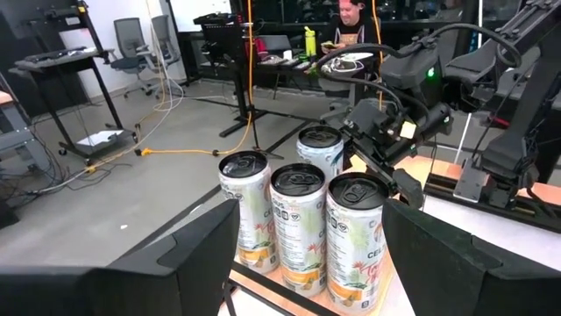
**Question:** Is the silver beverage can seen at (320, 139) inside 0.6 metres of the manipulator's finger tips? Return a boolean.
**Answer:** True

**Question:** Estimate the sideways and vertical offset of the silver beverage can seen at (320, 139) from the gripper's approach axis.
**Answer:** 0.035 metres right and 0.039 metres down

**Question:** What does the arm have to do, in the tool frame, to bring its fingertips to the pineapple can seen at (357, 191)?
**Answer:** 0.056 metres right, 0.057 metres down and 0.133 metres forward

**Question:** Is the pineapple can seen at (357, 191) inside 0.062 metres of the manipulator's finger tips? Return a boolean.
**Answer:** False

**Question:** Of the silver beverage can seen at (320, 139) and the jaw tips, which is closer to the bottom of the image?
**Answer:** The jaw tips

